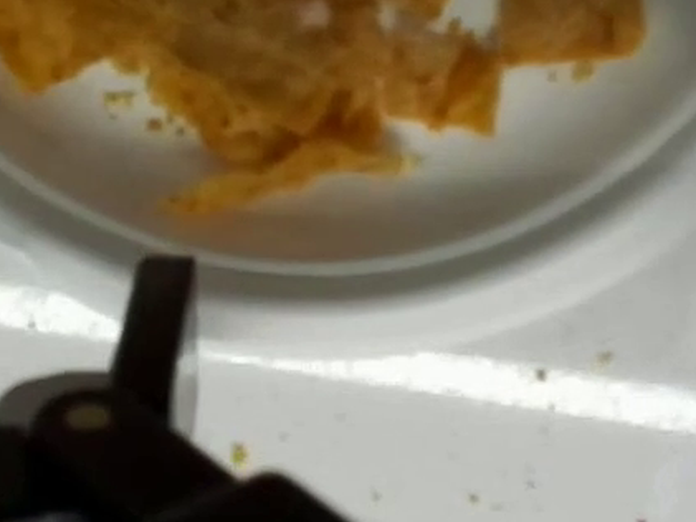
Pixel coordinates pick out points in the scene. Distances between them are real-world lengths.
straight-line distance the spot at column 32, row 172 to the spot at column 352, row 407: 6.2 cm
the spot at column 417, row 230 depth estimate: 17.1 cm
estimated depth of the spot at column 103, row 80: 17.0 cm
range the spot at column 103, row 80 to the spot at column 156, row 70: 1.1 cm
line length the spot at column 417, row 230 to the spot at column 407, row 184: 0.7 cm
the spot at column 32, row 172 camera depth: 16.2 cm
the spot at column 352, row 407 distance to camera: 19.0 cm
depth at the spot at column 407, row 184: 17.1 cm
